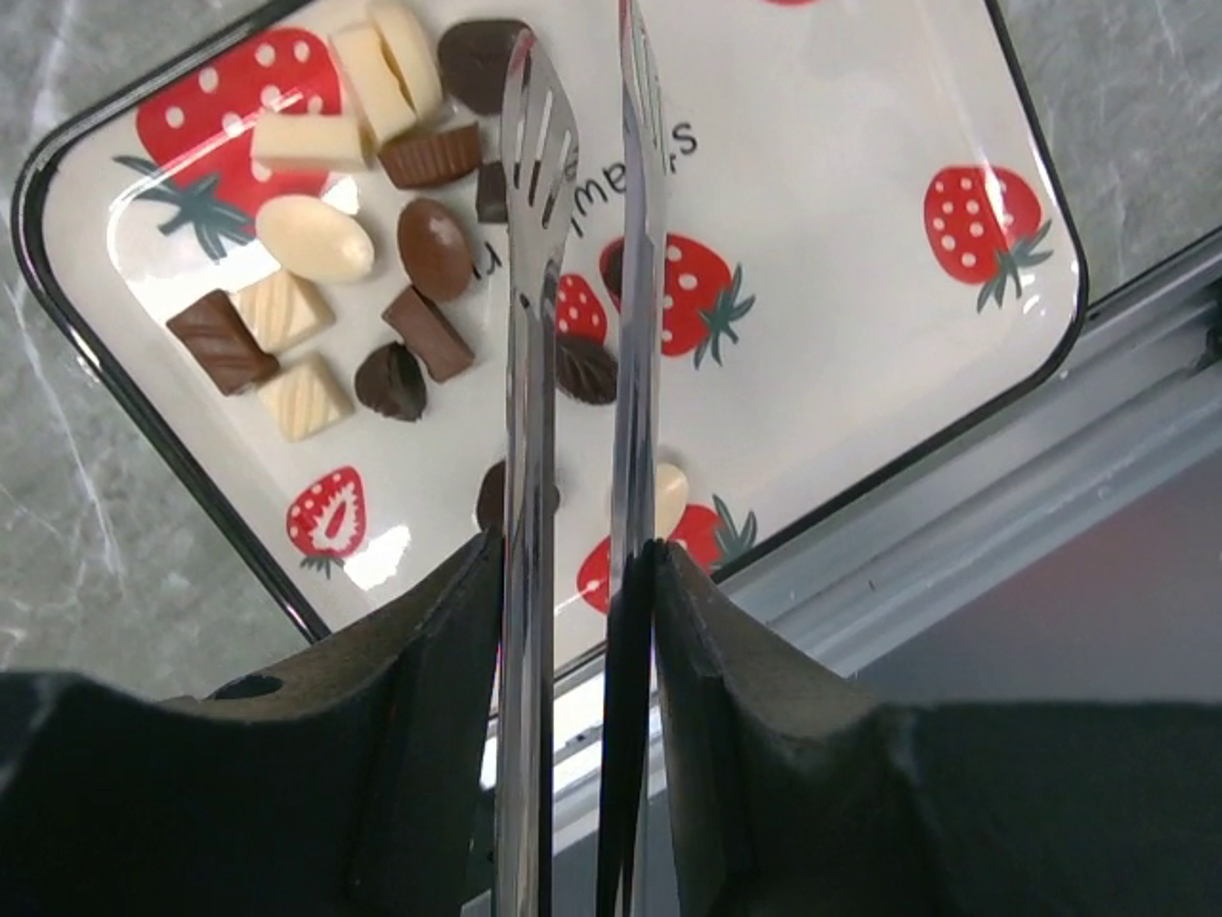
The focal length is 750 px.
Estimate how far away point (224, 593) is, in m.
0.303
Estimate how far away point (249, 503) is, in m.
0.287
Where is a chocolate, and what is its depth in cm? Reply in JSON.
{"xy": [210, 325], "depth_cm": 26.1}
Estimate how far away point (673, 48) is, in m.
0.279
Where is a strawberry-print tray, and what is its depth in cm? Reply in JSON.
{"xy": [875, 276], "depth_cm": 31.2}
